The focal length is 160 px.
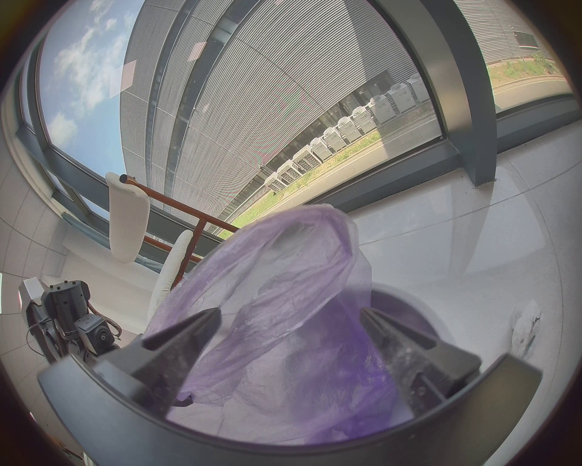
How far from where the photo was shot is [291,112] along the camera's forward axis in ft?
1.31

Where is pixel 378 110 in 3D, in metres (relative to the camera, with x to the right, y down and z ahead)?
(0.248, -0.344, 0.333)

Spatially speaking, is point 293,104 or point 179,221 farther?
point 179,221

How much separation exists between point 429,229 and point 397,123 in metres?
0.31

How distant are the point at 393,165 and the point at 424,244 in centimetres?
24.9

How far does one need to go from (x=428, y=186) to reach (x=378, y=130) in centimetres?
21.9

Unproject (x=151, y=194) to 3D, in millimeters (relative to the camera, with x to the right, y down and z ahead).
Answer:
(-493, -139, 442)

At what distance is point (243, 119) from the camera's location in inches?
17.02

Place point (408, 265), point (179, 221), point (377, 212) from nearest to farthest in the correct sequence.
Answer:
point (408, 265), point (377, 212), point (179, 221)

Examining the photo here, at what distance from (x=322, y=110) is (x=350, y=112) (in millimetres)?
82

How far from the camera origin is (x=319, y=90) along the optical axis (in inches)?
12.91

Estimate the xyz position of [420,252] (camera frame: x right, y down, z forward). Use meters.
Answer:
(0.316, 0.046, 0.309)

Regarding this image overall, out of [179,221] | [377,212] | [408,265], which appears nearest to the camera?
[408,265]

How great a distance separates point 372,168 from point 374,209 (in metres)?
0.14

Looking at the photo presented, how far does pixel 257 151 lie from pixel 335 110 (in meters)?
0.31

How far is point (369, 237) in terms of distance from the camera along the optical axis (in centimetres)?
43.8

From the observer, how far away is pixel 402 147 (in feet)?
1.21

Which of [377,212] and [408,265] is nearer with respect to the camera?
[408,265]

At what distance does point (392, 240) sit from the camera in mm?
378

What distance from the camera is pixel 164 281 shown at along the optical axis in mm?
312

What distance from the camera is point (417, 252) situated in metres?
0.32

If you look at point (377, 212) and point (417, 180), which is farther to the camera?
point (377, 212)

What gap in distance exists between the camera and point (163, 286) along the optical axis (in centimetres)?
30.1
